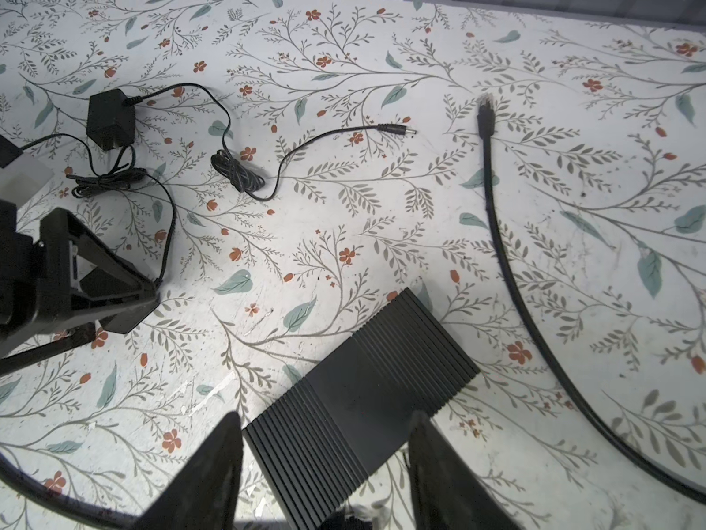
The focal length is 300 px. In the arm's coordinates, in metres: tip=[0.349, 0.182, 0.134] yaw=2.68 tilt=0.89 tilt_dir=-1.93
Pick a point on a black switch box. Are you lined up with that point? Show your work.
Black switch box: pixel (375, 367)
Where the gripper would land if it went straight down: (341, 413)
Gap right in the picture: about 0.022 m
Gap up in the picture: about 0.025 m
Picture right, in the arm's axes = (cos(yaw), sin(yaw)) = (cos(2.68), sin(2.68)) = (-0.895, 0.445)
Picture up, in the arm's axes = (-sin(yaw), cos(yaw)) = (-0.445, -0.895)
Move = gap right * picture right + gap up * picture up = 0.022 * (-0.895, 0.445) + 0.025 * (-0.445, -0.895) = (-0.031, -0.013) m
Goal = tip + move = (0.349, 0.182) + (-0.031, -0.013) = (0.318, 0.169) m
Length of the move = sqrt((-0.031)^2 + (-0.013)^2) = 0.034 m
Lined up (within 0.02 m)? 0.034 >= 0.02, so no
